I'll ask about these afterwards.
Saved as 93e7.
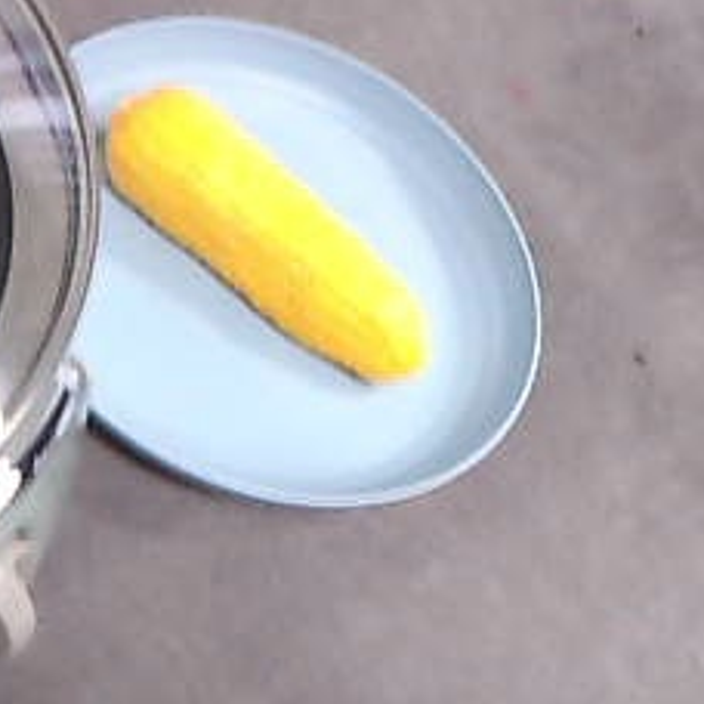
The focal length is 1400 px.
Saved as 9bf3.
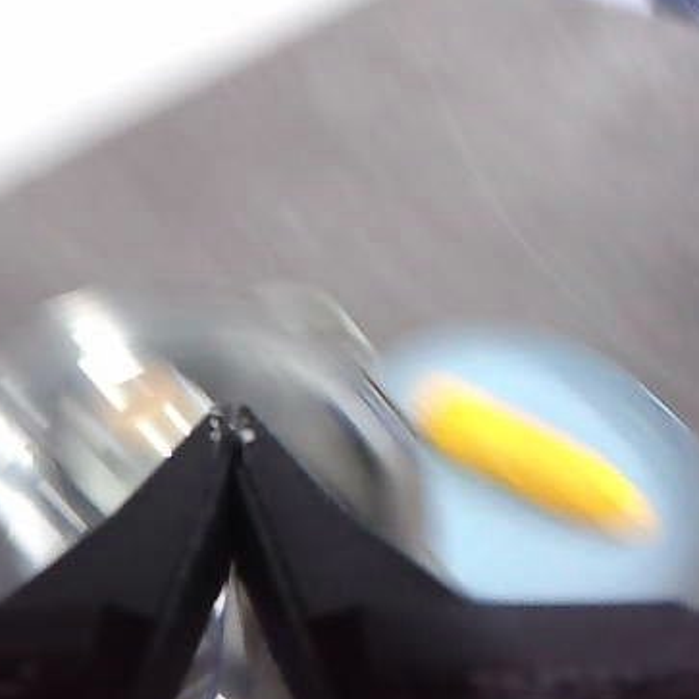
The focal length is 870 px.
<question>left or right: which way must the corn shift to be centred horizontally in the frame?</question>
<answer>Left.</answer>
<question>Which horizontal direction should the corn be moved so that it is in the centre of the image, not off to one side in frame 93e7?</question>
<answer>Right.</answer>
